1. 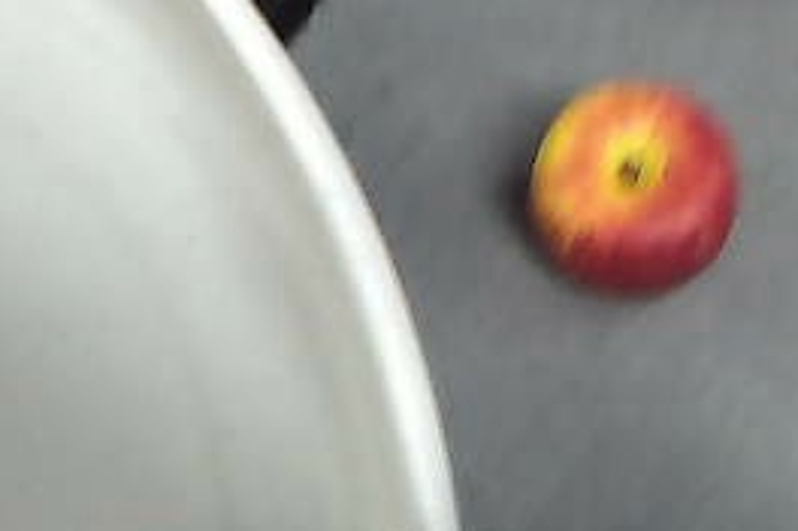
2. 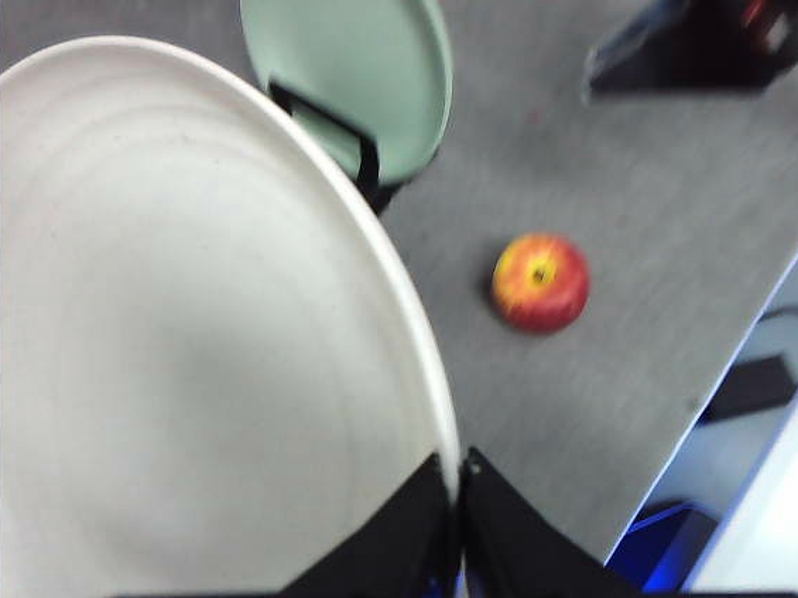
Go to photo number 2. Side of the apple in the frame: right.
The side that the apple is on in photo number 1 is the right.
